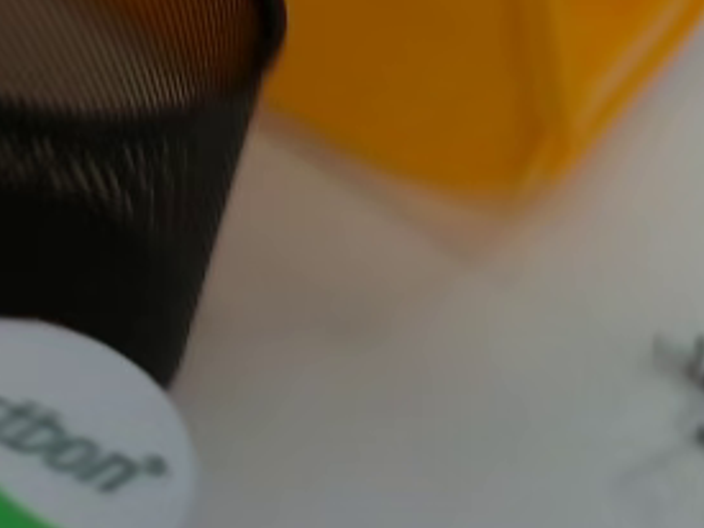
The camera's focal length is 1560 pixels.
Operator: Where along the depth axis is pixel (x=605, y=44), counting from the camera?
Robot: roughly 40.6 centimeters
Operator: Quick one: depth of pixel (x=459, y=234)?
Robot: roughly 42.8 centimeters
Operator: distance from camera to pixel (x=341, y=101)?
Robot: roughly 42.1 centimeters
